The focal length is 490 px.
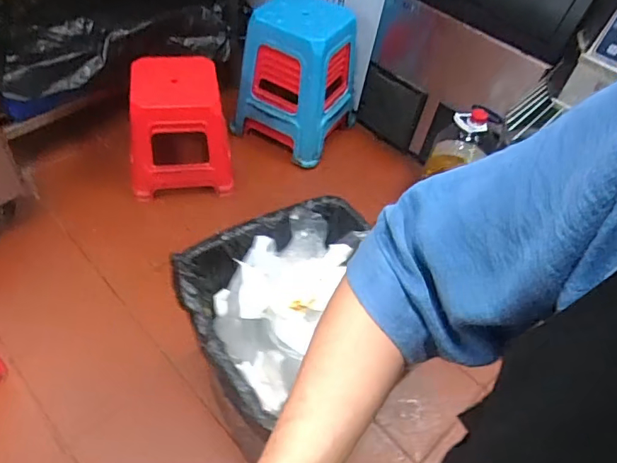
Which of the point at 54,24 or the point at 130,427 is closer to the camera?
the point at 130,427

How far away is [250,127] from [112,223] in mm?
597

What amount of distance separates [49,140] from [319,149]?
2.962 feet

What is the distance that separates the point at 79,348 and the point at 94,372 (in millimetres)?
76

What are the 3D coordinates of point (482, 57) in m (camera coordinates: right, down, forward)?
(0.582, -0.582, 1.642)

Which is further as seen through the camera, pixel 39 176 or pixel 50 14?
pixel 39 176

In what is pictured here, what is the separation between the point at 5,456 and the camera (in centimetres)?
112.0

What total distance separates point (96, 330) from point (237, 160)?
700mm

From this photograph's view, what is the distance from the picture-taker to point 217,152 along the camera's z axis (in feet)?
5.260

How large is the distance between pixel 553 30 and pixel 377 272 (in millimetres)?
1361

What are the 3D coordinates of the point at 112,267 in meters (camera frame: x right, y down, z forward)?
(-0.571, 0.106, 1.424)

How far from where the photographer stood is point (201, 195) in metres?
1.689

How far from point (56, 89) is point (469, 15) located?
1.252 meters

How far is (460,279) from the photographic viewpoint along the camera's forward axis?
0.985 feet

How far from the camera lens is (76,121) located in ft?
5.265

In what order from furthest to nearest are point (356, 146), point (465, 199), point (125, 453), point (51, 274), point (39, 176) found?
point (356, 146), point (39, 176), point (51, 274), point (125, 453), point (465, 199)

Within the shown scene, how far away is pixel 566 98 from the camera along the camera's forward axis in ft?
3.902

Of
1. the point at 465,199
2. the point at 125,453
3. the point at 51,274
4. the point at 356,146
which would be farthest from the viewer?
the point at 356,146

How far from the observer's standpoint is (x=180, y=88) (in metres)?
1.495

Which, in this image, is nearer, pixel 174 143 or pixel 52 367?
pixel 52 367

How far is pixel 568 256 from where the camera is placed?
23.4cm

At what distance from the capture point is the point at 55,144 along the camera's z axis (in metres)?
1.598

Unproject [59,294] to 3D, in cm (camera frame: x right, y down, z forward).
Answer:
(-68.7, 17.5, 135.4)
